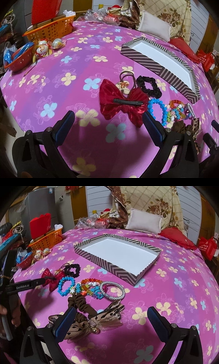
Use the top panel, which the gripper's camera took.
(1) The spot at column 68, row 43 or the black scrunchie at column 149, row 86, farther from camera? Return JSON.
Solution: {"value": "spot at column 68, row 43"}
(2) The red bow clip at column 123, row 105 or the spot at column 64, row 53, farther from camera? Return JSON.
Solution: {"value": "spot at column 64, row 53"}
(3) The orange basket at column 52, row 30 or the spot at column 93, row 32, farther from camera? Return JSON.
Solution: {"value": "spot at column 93, row 32"}
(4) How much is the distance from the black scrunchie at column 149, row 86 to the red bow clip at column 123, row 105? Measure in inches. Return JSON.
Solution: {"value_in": 4.0}
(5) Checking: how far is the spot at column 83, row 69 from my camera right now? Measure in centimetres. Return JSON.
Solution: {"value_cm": 21.3}
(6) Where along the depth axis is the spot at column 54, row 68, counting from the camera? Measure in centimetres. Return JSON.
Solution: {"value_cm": 20.7}
